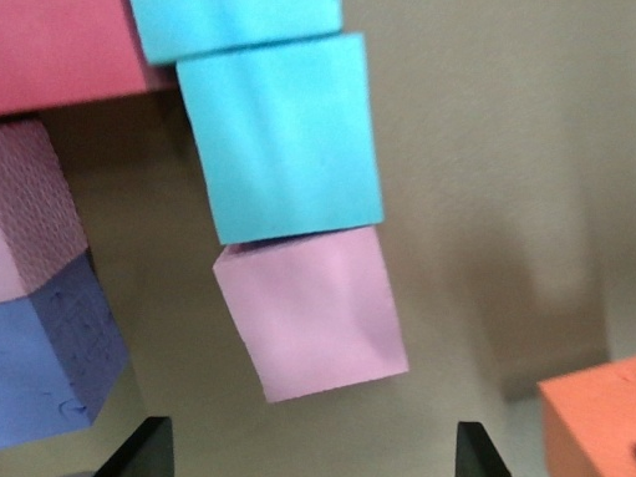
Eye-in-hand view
The z-distance from the camera to the purple block at (20,358) is 7.4 inches.
The camera is separated from the point at (469,130) by 8.3 inches.
Straight-line distance, the pink block at (311,315) to the purple block at (20,358): 4.5 inches.
Between the point at (376,96) and the pink block at (311,315), the one that lies farther from the camera is the point at (376,96).
The z-distance from the camera to the point at (331,171) is 6.4 inches.
